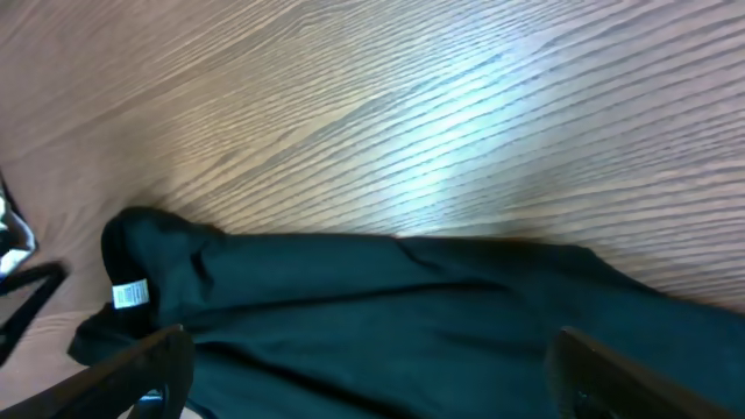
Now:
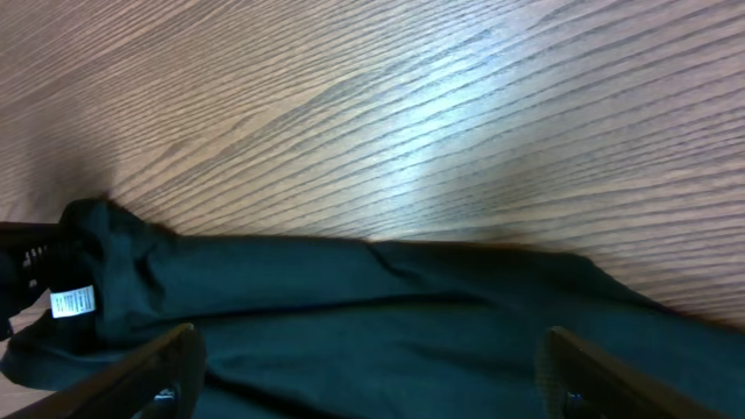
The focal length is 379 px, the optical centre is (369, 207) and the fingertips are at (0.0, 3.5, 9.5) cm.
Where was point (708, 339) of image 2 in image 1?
[698, 319]
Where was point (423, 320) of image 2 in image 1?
[445, 306]
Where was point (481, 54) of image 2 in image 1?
[493, 74]
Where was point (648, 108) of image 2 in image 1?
[638, 119]
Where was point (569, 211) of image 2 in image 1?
[572, 208]
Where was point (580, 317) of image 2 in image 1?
[585, 301]
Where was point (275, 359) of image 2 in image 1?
[312, 343]
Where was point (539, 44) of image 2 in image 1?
[542, 66]
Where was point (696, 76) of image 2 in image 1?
[677, 91]
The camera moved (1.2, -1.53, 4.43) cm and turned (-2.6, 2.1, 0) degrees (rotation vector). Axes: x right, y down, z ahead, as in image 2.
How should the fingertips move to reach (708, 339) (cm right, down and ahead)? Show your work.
Same point in image 1: (698, 319)
Lens distortion: small
Corrected for the turn = (698, 319) rotated by (2.6, -2.1, 0) degrees = (671, 297)
Parallax in y = 297 - 339 = -42 px
Pixels from centre = 297 - 207 = 90 px
Depth = (focal length × move down - pixels from centre × move ahead) / parallax = (379 × (-1.53) - 90 × 4.43) / (-42) = (-579.87 - 398.7) / (-42) = -978.57 / (-42) = 23.3 cm
Right of the camera ≈ 21.1 cm
Down from the camera ≈ 8.2 cm
Offset = (right, down, depth) - fingertips = (21.1, 8.2, 23.3) - (0.0, 3.5, 9.5) = (21.1, 4.7, 13.8) cm
Between the fingers? no
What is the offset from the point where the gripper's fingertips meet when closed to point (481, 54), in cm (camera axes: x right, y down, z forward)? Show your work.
Same point in image 1: (493, 74)
Lens distortion: small
Corrected for the turn = (493, 74) rotated by (2.6, -2.1, 0) degrees = (480, 56)
Parallax in y = 56 - 54 = 2 px, too small to triangulate
Depth ≈ 25.2 cm
Right of the camera = (x - centre x) × depth / focal length = (481 - 369) × 25.2 / 379 = 7.4 cm
Down from the camera = (y - centre y) × depth / focal length = (54 - 207) × 25.2 / 379 = -10.2 cm
Offset = (right, down, depth) - fingertips = (7.4, -10.2, 25.2) - (0.0, 3.5, 9.5) = (7.4, -13.7, 15.7) cm
Between the fingers? no
